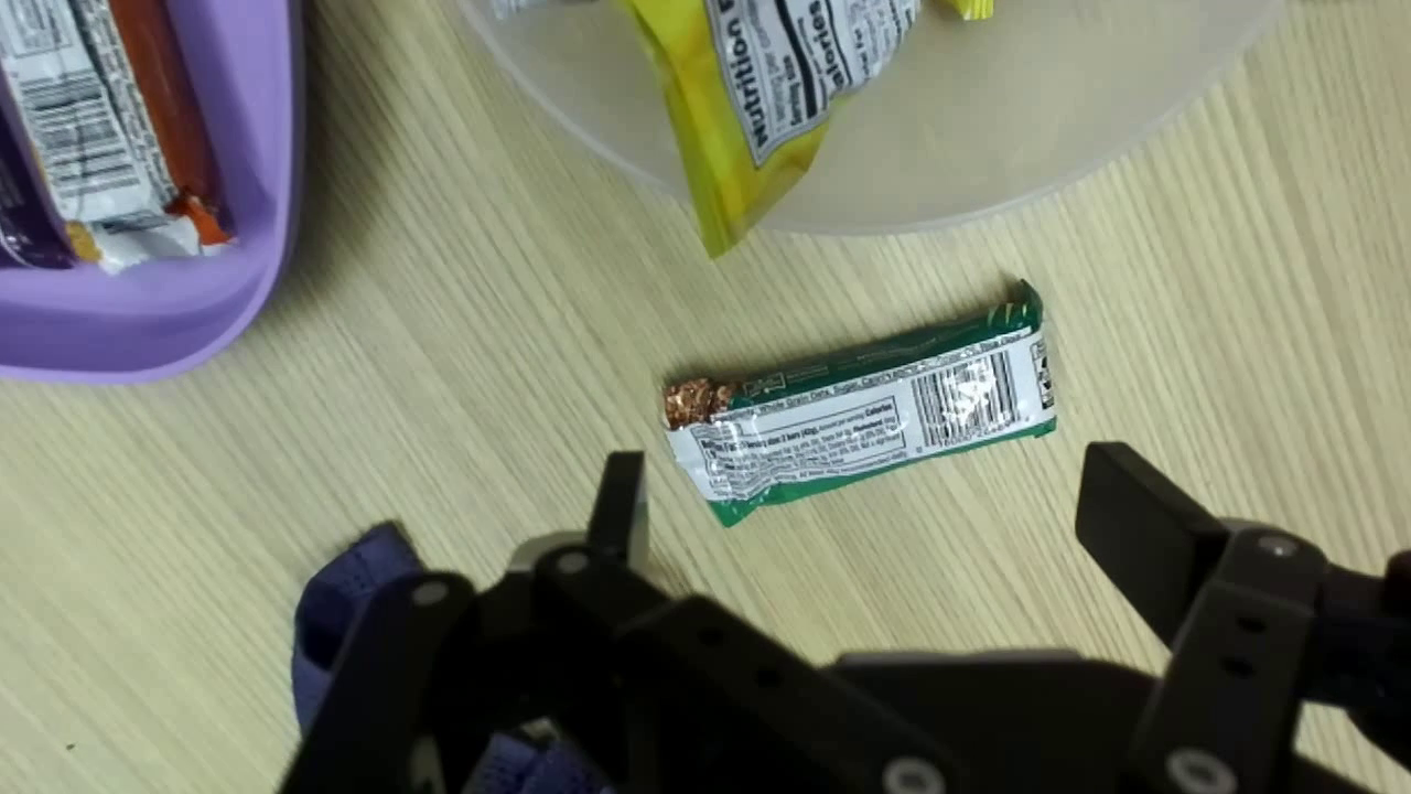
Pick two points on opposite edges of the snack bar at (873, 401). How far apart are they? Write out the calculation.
Physical size ≈ 12.8 cm
Edge pixels: (676, 459), (1048, 351)
Size in pixels = √((1048 − 676)² + (459 − 351)²) = 387 px
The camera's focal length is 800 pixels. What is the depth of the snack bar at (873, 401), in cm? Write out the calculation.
Distance from the camera = focal length × physical size ÷ size in pixels = 800 × 12.8 ÷ 387 = 26.5 cm
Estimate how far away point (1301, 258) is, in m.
0.268
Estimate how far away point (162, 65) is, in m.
0.232
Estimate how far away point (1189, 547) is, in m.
0.121
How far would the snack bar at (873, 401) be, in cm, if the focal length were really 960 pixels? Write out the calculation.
Distance from the camera = focal length × physical size ÷ size in pixels = 960 × 12.8 ÷ 387 = 31.8 cm
